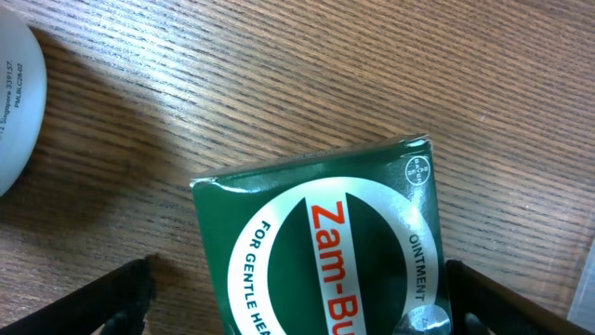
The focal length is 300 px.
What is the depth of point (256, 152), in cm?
10.0
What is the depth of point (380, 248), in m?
0.08
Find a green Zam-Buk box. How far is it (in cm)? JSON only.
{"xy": [319, 222], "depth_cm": 7.5}
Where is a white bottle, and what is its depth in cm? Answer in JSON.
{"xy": [23, 77], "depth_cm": 7.9}
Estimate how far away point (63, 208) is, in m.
0.10
